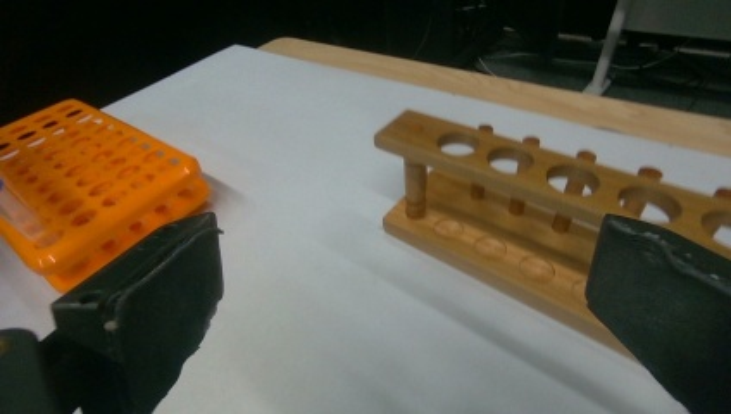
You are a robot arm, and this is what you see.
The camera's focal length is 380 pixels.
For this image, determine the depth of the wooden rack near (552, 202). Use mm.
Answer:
170 millimeters.
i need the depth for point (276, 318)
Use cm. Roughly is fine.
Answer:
24 centimeters.
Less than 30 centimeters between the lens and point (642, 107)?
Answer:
No.
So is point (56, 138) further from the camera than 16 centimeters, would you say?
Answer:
Yes.
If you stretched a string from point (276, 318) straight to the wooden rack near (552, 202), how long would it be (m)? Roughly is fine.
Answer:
0.17 meters.
